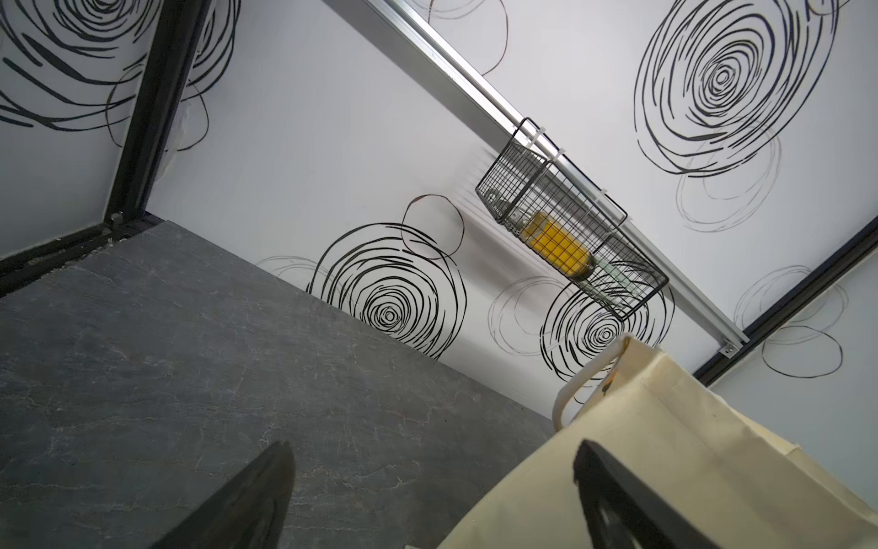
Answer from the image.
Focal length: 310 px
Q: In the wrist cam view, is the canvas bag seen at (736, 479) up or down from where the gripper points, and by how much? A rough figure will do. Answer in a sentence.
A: Measured in the wrist cam image, the canvas bag seen at (736, 479)'s vertical distance from the end effector's aim line is 0.09 meters down.
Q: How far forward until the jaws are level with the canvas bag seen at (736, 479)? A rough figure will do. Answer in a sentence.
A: Only counting the approach direction, the canvas bag seen at (736, 479) is forward of the fingertip plane by 0.05 meters.
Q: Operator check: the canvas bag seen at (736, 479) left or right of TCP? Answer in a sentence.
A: With respect to the fingers, the canvas bag seen at (736, 479) is located on the right.
